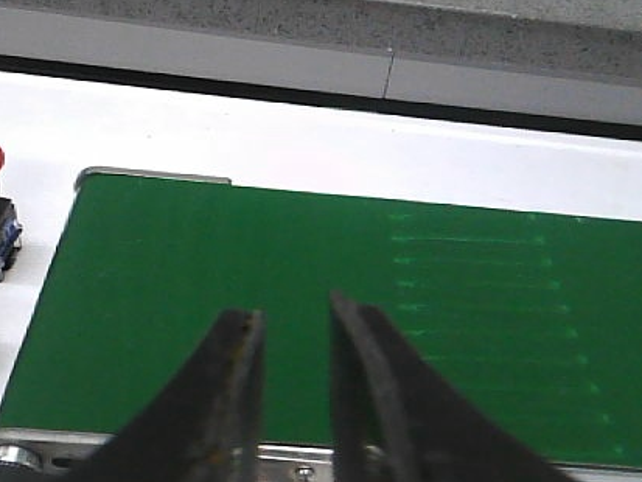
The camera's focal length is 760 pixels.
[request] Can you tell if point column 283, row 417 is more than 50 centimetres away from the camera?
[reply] Nope
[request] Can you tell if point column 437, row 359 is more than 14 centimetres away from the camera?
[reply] Yep
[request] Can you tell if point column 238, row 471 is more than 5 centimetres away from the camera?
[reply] Yep
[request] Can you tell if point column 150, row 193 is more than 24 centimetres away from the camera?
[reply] Yep
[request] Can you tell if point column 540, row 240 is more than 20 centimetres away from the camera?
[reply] Yep
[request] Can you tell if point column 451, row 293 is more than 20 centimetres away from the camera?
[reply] Yep
